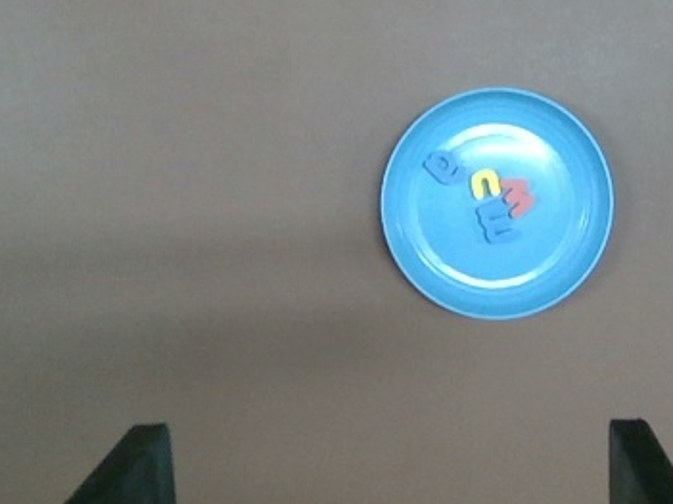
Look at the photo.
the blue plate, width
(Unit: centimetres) 19.6 cm
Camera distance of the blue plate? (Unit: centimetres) 64.6 cm
